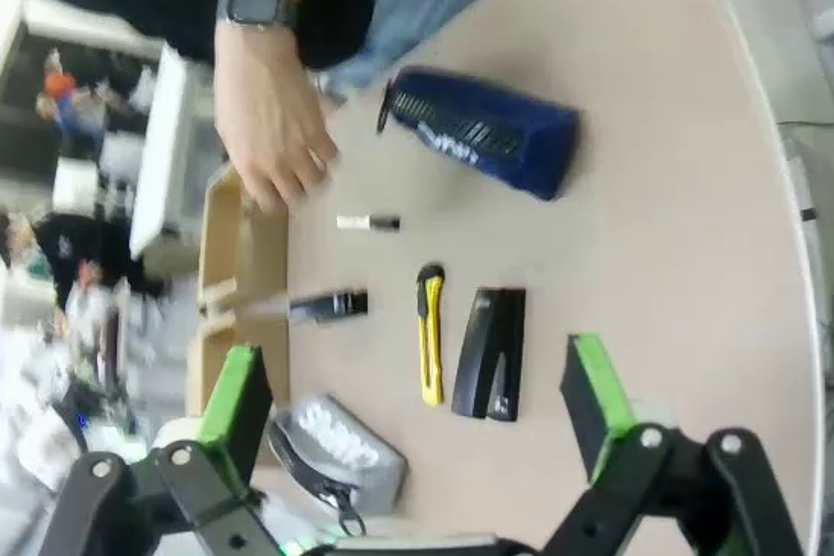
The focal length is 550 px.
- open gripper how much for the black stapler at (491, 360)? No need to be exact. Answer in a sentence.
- The real-world width of the black stapler at (491, 360) is close to 5 centimeters.
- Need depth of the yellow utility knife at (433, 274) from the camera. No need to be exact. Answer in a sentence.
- The yellow utility knife at (433, 274) has a depth from the camera of 56 centimeters.
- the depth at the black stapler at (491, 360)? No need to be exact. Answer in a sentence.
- From where the picture was taken, the black stapler at (491, 360) is about 44 centimeters away.
